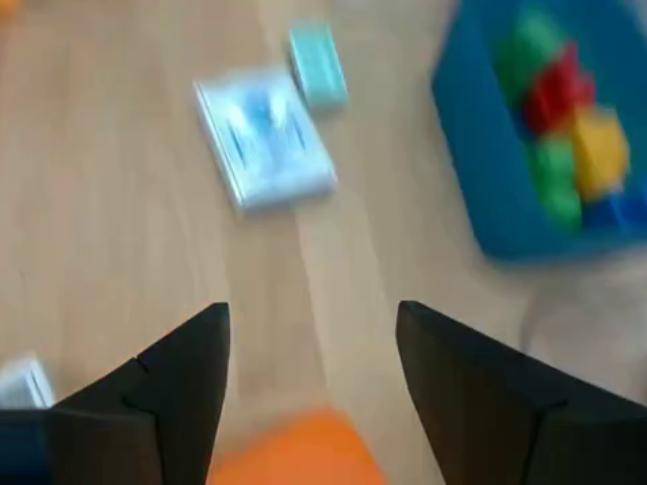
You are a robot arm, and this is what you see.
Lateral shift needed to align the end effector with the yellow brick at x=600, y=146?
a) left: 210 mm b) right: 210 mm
b) right: 210 mm
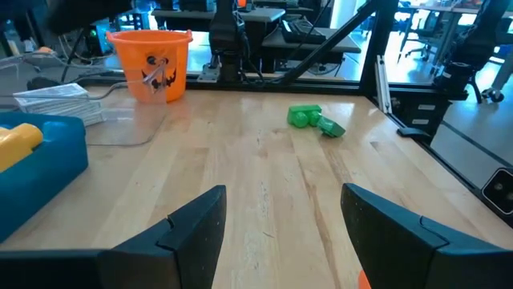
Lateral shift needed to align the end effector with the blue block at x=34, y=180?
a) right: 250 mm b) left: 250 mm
b) left: 250 mm
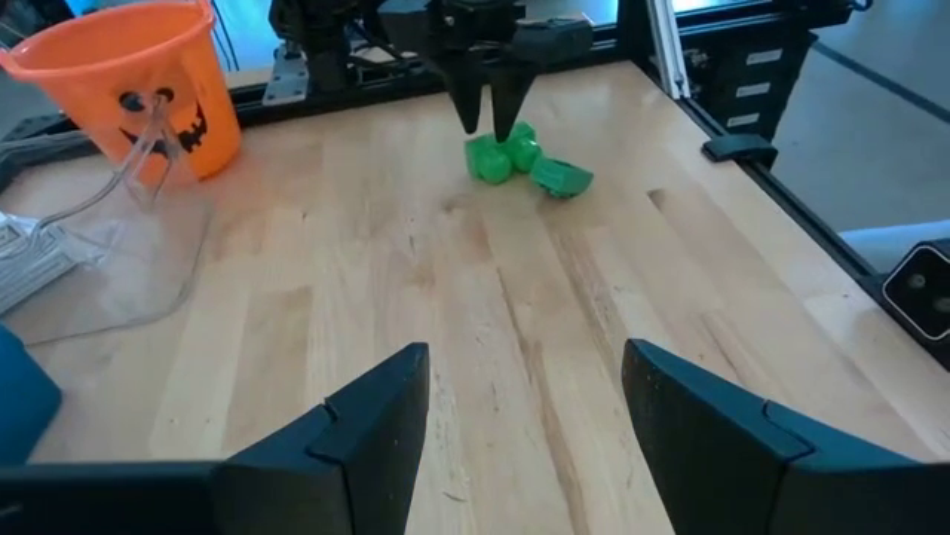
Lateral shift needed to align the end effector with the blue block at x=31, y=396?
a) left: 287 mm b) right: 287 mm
a) left: 287 mm
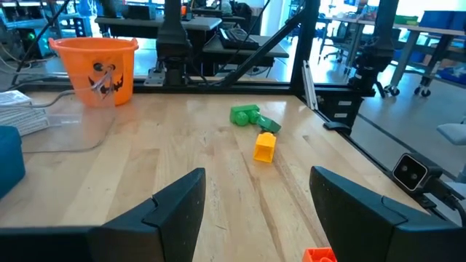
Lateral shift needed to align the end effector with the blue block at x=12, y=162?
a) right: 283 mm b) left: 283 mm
b) left: 283 mm
